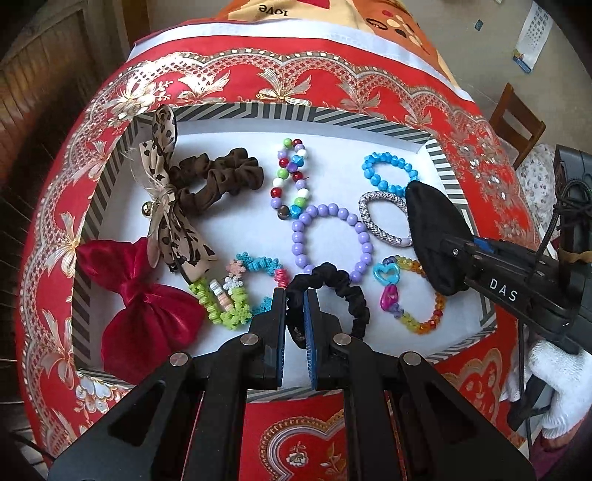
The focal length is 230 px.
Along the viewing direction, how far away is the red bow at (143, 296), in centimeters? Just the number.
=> 12
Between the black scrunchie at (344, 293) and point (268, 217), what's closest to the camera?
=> black scrunchie at (344, 293)
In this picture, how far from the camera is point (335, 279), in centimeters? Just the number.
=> 15
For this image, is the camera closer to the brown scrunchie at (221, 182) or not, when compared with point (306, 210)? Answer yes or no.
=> yes
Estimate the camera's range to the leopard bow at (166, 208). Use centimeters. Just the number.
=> 14
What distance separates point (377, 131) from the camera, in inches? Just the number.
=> 9
